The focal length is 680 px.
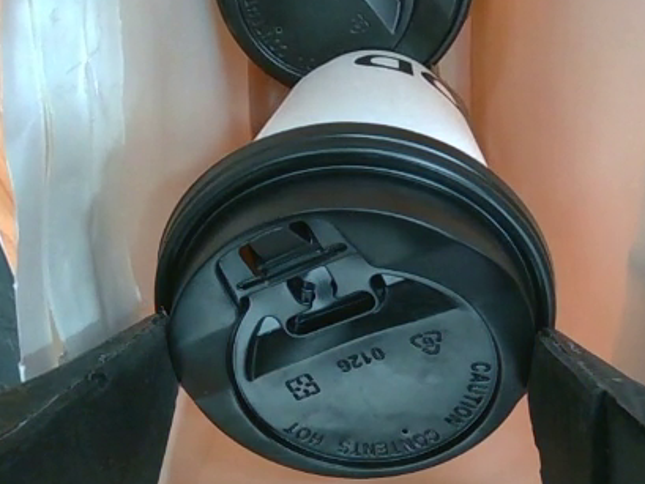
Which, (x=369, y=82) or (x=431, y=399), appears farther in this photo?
(x=369, y=82)

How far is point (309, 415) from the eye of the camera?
0.149 metres

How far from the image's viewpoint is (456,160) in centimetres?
13.2

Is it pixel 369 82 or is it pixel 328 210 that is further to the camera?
pixel 369 82

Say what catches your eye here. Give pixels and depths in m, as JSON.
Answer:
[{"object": "white takeout coffee cup", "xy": [371, 104], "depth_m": 0.156}, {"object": "black lid", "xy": [357, 357], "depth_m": 0.140}]

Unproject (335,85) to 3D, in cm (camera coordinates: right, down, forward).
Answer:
(0.4, -4.0, 17.6)

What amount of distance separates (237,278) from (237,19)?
125mm

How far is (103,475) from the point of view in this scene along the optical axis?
10.9 cm

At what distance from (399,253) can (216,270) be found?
0.115 feet

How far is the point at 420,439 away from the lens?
15.1 cm

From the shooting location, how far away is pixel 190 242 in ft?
0.453

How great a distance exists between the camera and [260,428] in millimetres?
153

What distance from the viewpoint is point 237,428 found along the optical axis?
0.501ft

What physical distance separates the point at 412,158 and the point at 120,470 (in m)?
0.076

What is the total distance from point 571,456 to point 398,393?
4.6 cm

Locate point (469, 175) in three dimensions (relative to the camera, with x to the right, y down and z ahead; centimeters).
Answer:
(2.9, -1.3, 13.2)

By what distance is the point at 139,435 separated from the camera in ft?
0.407
